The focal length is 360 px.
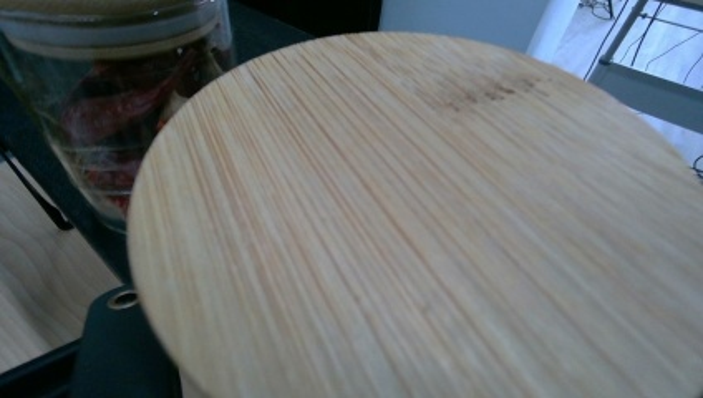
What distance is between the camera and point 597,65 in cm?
140.9

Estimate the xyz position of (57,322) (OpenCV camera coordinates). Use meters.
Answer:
(-0.259, 0.109, 0.316)

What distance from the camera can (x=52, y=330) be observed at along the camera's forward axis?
310 mm

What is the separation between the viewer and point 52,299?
33.0 cm

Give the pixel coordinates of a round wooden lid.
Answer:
(430, 224)

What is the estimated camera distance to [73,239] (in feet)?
1.24

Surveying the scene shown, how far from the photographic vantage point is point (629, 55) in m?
1.59

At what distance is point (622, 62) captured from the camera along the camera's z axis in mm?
1547

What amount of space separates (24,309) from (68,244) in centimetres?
7.2

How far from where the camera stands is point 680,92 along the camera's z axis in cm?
133.9

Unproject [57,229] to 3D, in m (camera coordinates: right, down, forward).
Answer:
(-0.315, 0.033, 0.384)

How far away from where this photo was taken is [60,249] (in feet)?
1.20

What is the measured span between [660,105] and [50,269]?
6.093ft
